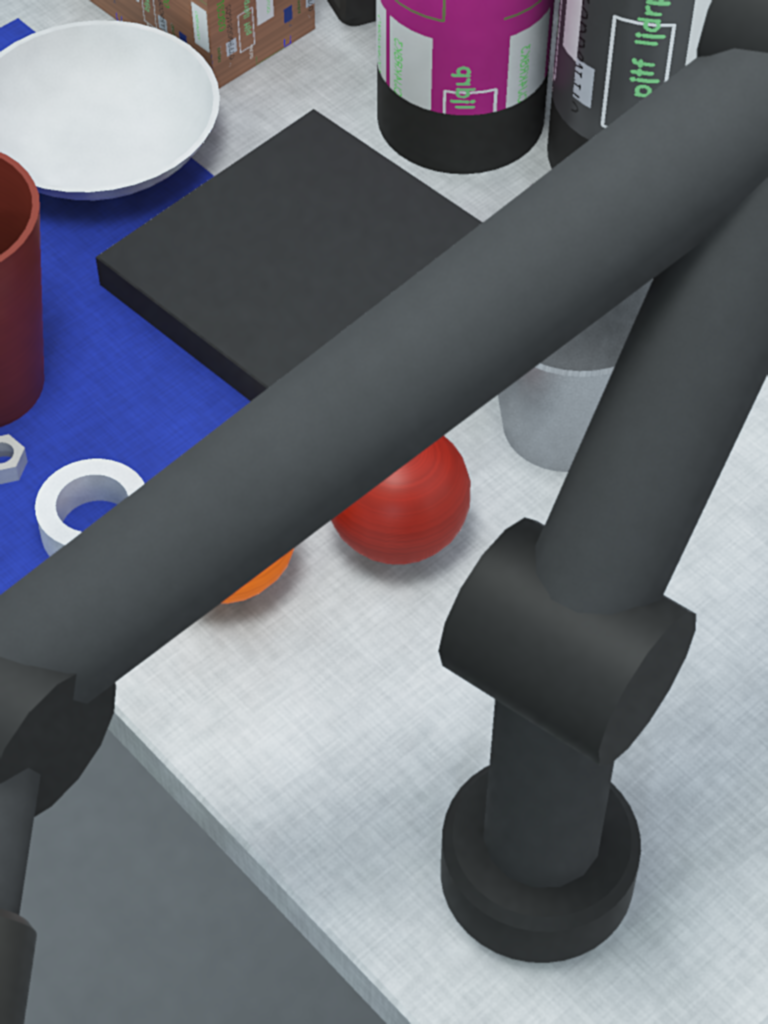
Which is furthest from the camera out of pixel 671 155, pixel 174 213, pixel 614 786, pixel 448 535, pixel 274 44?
pixel 274 44

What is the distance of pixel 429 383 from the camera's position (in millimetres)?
596

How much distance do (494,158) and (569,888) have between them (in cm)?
42.4

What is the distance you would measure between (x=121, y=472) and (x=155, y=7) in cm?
30.5

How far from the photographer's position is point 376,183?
1.004m

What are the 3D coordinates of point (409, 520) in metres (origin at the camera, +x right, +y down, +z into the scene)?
(0.011, 0.004, 0.851)

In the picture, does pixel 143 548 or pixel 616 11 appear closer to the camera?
pixel 143 548

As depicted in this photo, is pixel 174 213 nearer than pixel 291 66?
Yes

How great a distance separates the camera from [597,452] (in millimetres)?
628

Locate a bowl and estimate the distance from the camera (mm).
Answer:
(103, 107), 1062 mm

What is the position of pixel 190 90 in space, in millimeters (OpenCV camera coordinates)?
(-100, -218, 1049)

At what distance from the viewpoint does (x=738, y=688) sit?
0.853 metres

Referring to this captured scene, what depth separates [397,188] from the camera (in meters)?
1.002

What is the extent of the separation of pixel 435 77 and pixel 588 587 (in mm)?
430

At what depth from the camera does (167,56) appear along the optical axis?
1.058 metres

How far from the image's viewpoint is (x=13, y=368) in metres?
0.907

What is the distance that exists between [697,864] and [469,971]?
0.334 ft

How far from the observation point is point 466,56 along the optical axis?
3.211 feet
